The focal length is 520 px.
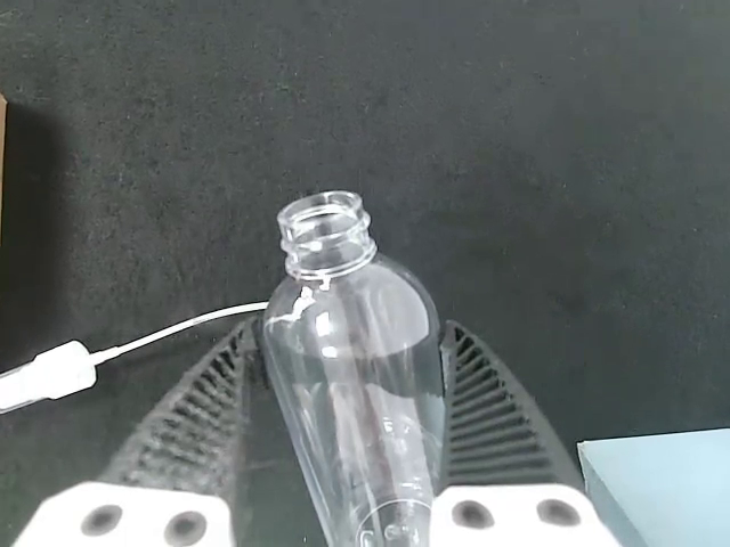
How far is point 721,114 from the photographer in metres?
0.29

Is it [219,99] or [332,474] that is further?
[219,99]

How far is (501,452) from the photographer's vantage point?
92mm

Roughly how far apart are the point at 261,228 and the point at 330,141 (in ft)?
0.20

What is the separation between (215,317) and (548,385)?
0.17 metres

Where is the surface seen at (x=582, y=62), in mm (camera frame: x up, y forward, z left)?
(118, 297, -128)

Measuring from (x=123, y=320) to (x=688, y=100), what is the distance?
0.33 m

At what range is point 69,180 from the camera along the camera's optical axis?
0.27m

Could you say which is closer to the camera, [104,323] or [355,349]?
[355,349]

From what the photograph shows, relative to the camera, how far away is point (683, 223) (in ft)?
0.92

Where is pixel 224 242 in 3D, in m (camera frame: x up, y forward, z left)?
(0.014, 0.269, 0.069)

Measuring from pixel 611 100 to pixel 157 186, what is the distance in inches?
9.99

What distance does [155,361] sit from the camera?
0.836ft

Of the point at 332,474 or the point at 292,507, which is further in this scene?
the point at 292,507

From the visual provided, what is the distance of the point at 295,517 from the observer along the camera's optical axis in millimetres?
242

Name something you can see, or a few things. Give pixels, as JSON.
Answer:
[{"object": "clear open-necked bottle", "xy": [348, 365]}]

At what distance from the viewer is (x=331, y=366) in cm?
11.9

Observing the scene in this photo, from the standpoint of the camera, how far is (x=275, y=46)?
11.54 inches
